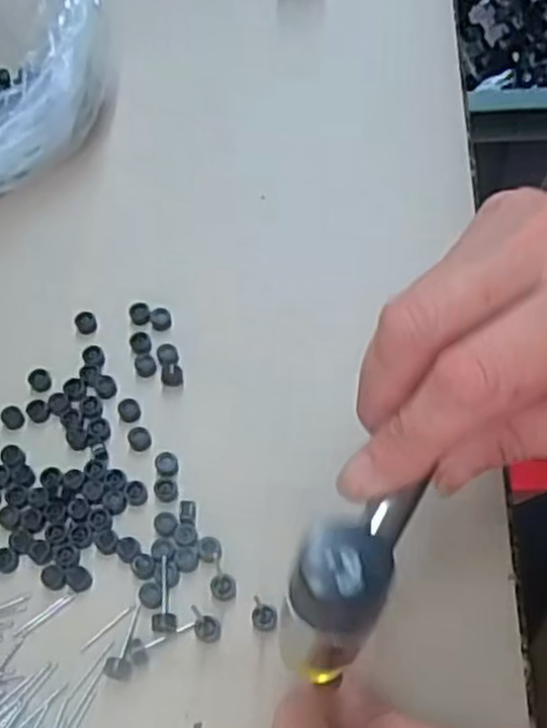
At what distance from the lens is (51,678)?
26.1 cm

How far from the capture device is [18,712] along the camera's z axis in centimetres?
25.3

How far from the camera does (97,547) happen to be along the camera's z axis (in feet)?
0.944

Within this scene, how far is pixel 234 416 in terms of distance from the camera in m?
0.323

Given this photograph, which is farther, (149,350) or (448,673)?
(149,350)

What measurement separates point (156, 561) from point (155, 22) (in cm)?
31.6

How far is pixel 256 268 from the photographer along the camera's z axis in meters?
0.370

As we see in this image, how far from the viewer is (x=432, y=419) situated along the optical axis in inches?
7.73

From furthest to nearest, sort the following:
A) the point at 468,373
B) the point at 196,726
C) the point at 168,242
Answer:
the point at 168,242, the point at 196,726, the point at 468,373

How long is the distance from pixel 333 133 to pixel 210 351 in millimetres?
148

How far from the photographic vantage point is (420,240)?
1.237ft

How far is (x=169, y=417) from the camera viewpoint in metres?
0.320

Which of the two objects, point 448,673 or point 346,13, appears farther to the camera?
point 346,13

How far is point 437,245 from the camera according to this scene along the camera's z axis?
376 mm

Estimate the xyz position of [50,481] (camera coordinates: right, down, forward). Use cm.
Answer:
(-8.8, 4.8, 30.4)

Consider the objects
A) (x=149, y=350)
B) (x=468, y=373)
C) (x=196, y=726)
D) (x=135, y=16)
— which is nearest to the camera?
(x=468, y=373)

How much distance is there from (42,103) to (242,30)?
0.138 m

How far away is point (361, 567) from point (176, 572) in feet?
0.415

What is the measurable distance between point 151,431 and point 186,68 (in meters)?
0.226

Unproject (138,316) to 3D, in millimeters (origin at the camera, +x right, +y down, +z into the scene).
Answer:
(-59, -18, 349)

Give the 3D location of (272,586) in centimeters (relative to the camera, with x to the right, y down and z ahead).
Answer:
(0.0, 8.1, 27.2)

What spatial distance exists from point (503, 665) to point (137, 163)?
0.299 meters
